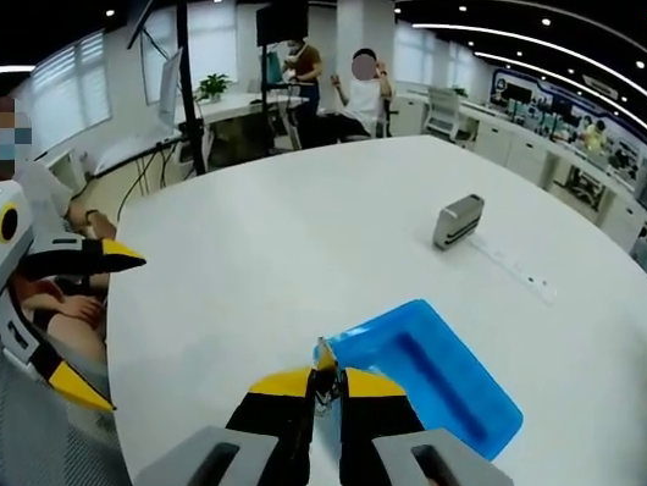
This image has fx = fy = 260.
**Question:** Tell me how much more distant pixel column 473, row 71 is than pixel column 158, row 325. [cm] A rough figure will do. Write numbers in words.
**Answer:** Four hundred one centimetres

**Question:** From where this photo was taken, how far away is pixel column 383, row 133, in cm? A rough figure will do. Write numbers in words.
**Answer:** One hundred ninety-six centimetres

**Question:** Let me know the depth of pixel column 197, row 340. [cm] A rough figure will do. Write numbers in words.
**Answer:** Twenty-five centimetres

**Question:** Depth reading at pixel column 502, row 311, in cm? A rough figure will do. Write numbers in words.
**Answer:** Twenty-eight centimetres

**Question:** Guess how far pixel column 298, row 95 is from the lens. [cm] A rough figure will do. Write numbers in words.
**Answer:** Two hundred eight centimetres

